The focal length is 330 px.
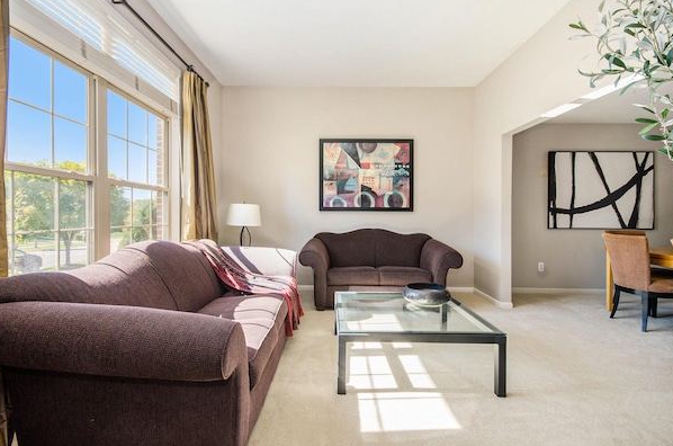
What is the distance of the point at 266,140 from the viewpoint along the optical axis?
14.4ft

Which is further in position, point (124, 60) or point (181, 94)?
point (181, 94)

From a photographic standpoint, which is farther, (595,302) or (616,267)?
(595,302)

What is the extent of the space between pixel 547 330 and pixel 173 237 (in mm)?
3627

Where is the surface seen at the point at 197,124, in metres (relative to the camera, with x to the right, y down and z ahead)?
(-1.42, -1.01, 3.29)

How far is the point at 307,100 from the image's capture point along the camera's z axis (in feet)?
14.4

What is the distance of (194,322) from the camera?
3.76ft

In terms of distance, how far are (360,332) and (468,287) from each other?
3089mm

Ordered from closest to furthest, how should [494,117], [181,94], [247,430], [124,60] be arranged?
[247,430] < [124,60] < [181,94] < [494,117]

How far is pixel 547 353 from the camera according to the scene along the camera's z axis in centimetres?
256

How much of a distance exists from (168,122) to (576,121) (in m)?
4.98

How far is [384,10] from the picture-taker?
271cm

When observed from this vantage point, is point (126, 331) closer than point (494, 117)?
Yes

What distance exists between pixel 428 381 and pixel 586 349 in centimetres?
150

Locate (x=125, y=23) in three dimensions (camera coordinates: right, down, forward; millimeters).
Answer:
(-1510, -1429, 2281)

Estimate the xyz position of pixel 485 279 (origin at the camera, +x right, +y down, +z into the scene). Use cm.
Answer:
(189, 72, 420)

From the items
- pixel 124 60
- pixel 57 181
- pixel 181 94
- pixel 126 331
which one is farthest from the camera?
pixel 181 94

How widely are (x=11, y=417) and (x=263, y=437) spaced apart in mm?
1006

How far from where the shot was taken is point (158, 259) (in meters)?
2.08

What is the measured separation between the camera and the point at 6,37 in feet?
4.42

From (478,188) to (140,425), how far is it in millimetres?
4266

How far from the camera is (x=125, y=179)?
8.24 feet

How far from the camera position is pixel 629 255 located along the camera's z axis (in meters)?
3.18
